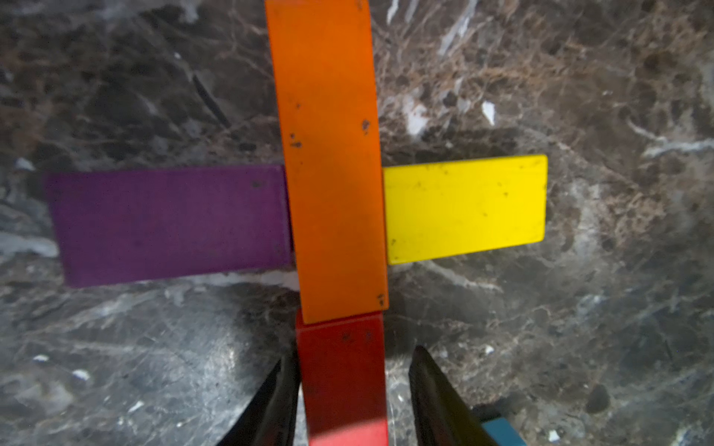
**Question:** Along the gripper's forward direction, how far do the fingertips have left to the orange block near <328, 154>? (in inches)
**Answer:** 0.4 inches

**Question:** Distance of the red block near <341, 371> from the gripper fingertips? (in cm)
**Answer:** 1.3 centimeters

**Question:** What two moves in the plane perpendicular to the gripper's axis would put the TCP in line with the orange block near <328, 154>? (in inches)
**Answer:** left by 0.3 inches, up by 2.8 inches

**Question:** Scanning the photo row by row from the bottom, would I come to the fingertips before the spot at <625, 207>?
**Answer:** yes

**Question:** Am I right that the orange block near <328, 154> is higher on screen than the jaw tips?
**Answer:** yes

